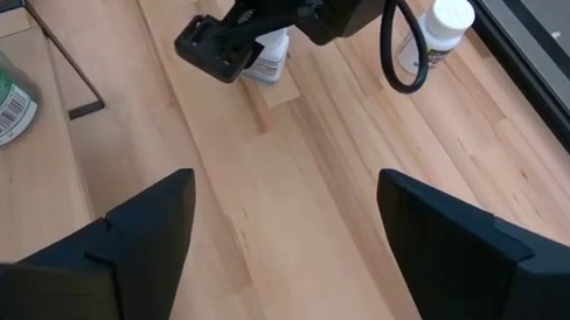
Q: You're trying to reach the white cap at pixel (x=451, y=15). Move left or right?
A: right
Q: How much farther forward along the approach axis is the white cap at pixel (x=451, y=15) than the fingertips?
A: 12.0 inches
